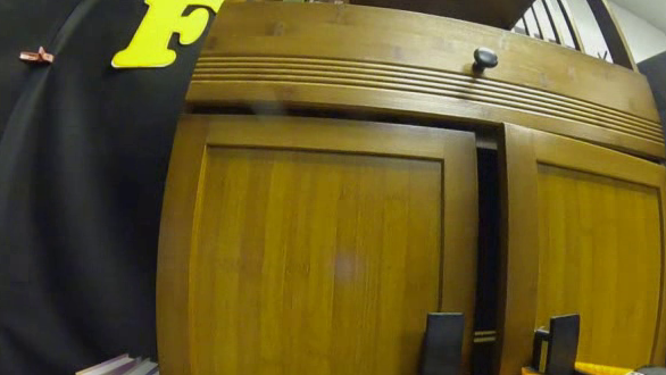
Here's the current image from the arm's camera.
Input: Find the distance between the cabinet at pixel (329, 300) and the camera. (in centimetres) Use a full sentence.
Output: Relative to the camera, the cabinet at pixel (329, 300) sits at a depth of 28.4 cm.
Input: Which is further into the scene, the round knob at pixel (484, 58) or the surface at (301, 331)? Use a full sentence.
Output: Of the round knob at pixel (484, 58) and the surface at (301, 331), the more remote from the camera is the round knob at pixel (484, 58).
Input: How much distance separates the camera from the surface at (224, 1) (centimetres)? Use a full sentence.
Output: The surface at (224, 1) has a depth from the camera of 36.7 cm.
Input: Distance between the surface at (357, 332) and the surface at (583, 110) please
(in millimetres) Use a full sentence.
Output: Measured in 3D, the distance from the surface at (357, 332) to the surface at (583, 110) is 357 mm.
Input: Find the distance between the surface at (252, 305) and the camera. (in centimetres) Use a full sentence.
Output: From the lens, the surface at (252, 305) is about 28.0 cm away.
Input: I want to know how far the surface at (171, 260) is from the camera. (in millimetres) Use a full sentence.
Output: The z-distance from the camera to the surface at (171, 260) is 278 mm.
